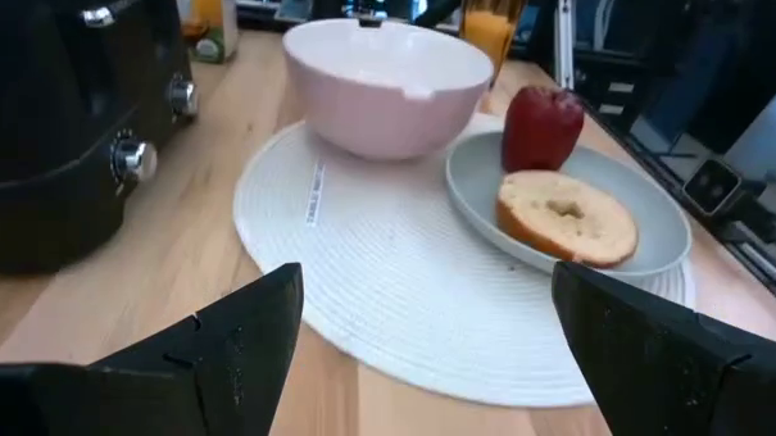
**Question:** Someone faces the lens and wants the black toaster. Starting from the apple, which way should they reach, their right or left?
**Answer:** right

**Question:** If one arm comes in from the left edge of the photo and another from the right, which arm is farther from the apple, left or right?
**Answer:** left

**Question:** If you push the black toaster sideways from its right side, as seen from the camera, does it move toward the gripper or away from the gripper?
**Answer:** away from the gripper

